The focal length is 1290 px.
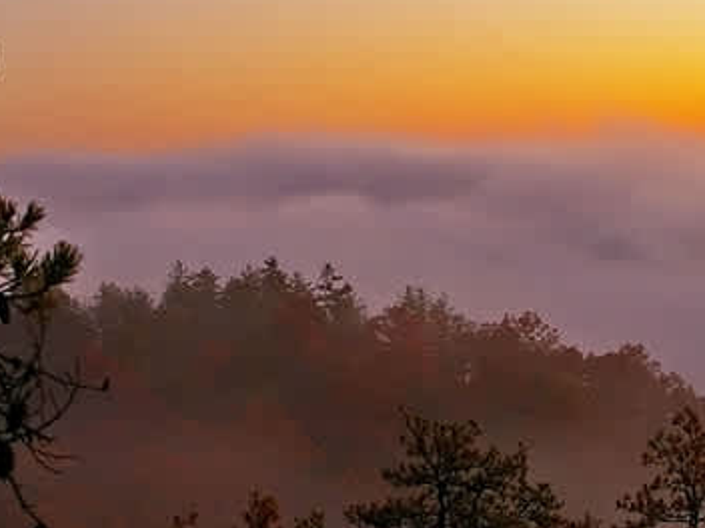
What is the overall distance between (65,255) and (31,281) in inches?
6.8

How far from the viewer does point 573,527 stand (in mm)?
18223

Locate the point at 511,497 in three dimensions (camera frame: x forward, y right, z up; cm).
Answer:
(1805, 225, -330)

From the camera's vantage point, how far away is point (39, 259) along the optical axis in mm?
5551

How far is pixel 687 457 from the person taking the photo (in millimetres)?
18428

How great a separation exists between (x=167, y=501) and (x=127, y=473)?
4773 mm

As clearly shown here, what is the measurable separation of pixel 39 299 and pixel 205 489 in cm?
7431

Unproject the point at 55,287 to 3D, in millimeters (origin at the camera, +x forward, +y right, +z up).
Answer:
(5560, -1233, -100)

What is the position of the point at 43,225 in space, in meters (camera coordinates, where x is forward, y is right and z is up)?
(5.55, -1.28, 0.16)

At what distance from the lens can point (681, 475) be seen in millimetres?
18382

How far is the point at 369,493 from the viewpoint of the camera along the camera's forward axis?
262 feet

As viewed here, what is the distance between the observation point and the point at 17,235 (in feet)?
18.3

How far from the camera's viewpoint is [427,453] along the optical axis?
17947 mm

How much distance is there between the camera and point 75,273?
18.1 ft

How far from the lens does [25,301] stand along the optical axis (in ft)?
18.0

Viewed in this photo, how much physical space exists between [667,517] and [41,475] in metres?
65.8

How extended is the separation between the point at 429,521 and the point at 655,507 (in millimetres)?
3317
